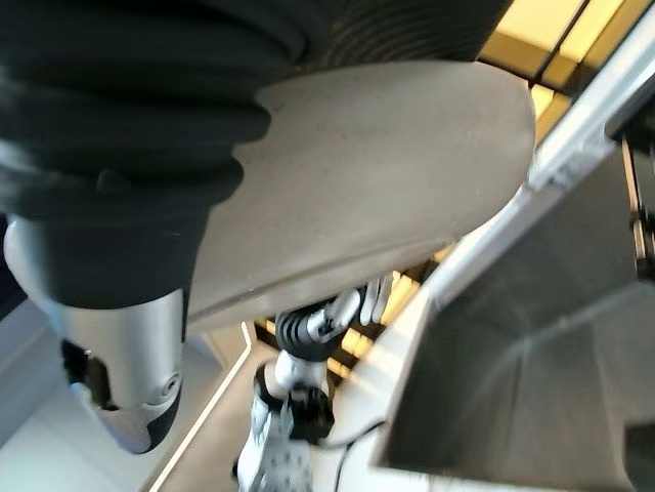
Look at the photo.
Would the surface at (77,248) be more than 10 centimetres from the camera in this shot?
no
Would the surface at (118,230) be more than 4 centimetres from the camera in this shot?
yes
Would the surface at (464,34) be more than 4 centimetres from the camera in this shot?
yes
